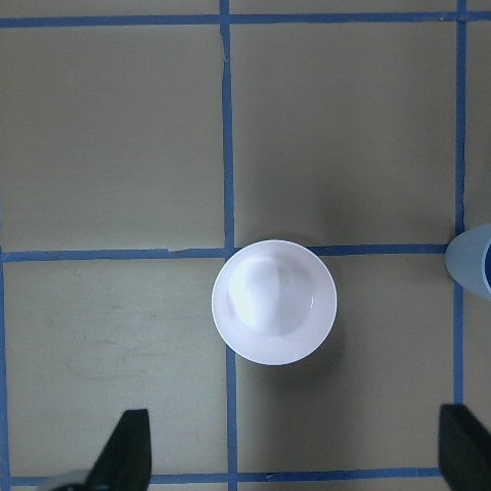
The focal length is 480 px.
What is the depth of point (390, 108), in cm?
47.9
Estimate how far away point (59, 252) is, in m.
0.49
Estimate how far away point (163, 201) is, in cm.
48.6
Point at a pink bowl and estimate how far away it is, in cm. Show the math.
Location: (274, 302)
Endpoints: (212, 302), (338, 302)
Span in pixels = 338 - 212 = 126 px
Physical span ≈ 12.2 cm
Distance = focal length * physical span / span in pixels = 480 * 12.2 / 126 = 46.5 cm
